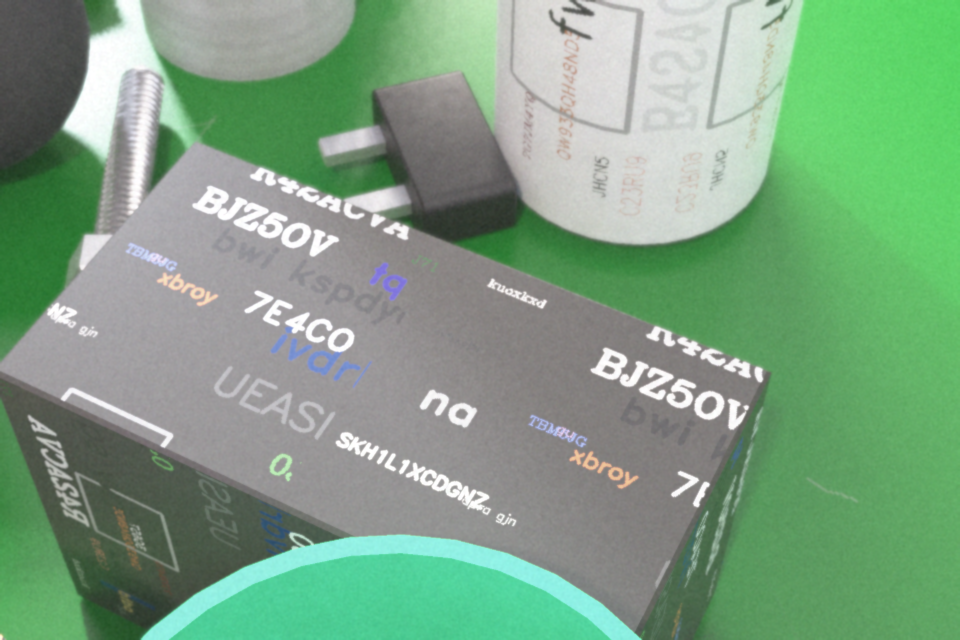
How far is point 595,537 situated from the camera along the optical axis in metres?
0.26

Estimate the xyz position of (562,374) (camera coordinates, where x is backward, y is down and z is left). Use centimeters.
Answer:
(-27.4, 0.9, -1.4)

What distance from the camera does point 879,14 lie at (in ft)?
1.49

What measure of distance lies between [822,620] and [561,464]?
10.1cm

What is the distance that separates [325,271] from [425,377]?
0.098 ft

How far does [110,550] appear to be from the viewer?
309 mm

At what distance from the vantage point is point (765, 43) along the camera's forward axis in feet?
1.15

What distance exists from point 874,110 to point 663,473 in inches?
7.93

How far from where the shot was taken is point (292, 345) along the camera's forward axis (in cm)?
27.8

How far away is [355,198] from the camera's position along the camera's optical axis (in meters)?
0.39

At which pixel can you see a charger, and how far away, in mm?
(433, 159), 393 mm

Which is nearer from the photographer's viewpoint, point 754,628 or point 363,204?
point 754,628

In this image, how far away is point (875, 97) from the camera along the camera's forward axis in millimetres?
433

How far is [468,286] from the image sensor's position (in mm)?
286

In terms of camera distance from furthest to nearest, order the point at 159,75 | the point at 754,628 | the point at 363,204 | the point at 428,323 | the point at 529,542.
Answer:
1. the point at 159,75
2. the point at 363,204
3. the point at 754,628
4. the point at 428,323
5. the point at 529,542

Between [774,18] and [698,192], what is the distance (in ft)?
0.16

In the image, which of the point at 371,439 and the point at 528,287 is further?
the point at 528,287

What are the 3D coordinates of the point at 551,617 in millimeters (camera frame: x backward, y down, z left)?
(-229, 43, -10)
